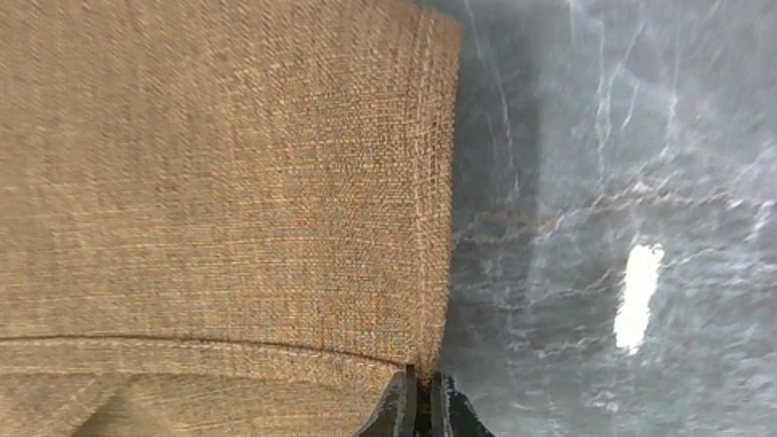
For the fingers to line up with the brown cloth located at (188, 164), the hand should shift 0.07 m to the left.
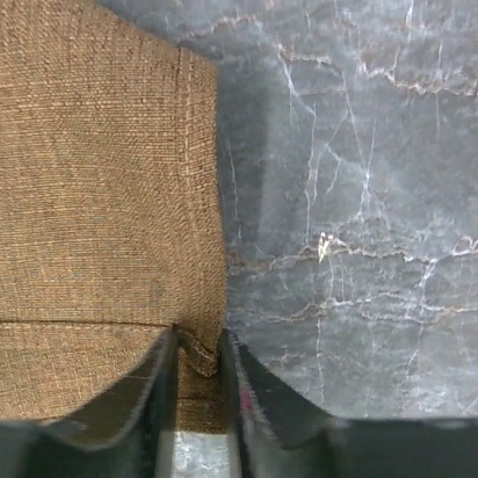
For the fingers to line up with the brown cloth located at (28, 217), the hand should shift 0.05 m to the left.
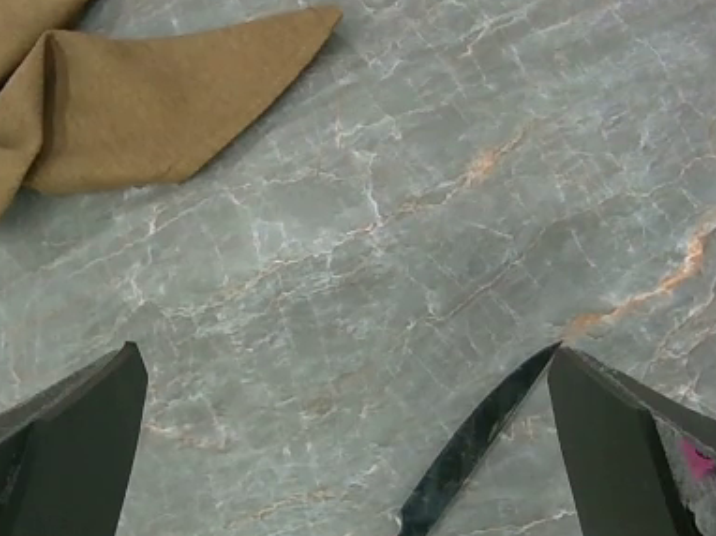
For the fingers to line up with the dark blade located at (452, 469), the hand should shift 0.05 m to the right.
